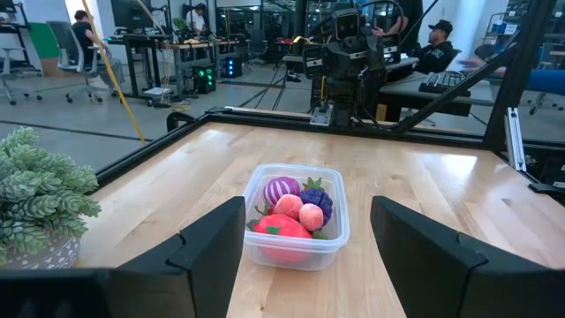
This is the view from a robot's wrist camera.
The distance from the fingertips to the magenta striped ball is 27.0 centimeters.
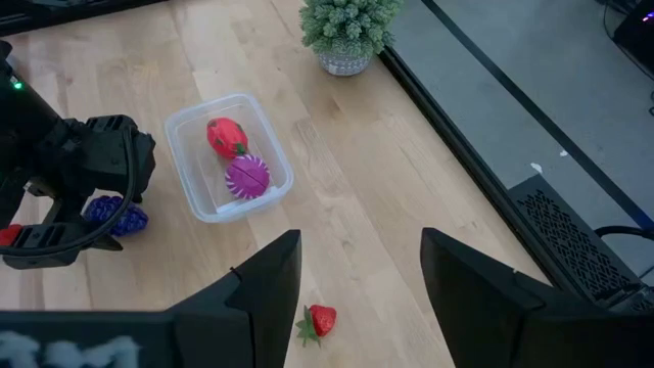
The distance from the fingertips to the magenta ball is 30.6 centimeters.
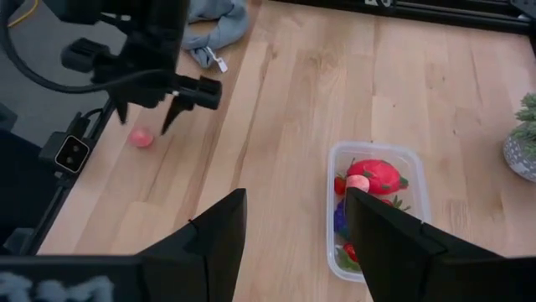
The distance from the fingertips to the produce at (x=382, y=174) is 27.4 centimeters.
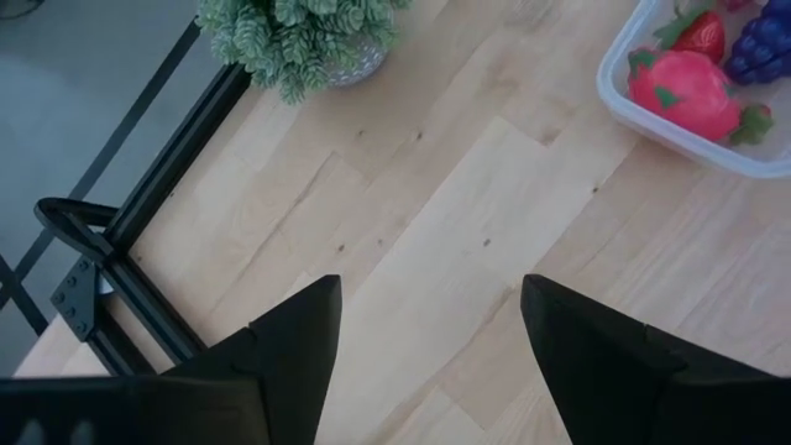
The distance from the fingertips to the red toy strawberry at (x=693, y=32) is 26.9 centimeters.
